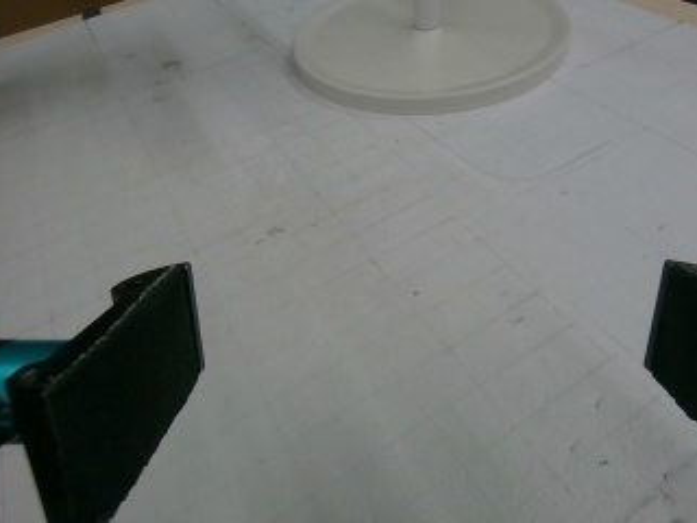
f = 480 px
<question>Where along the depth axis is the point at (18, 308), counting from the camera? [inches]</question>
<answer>9.4 in, roughly.</answer>
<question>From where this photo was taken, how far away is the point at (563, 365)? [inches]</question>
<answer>About 6.8 in from the camera.</answer>
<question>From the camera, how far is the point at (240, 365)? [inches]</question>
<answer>Close to 7.7 in.</answer>
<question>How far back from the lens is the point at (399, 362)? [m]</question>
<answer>Approximately 0.185 m.</answer>
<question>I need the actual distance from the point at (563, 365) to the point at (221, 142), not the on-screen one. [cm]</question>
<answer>It's about 24.3 cm.</answer>
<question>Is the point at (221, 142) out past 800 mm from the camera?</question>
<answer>No.</answer>
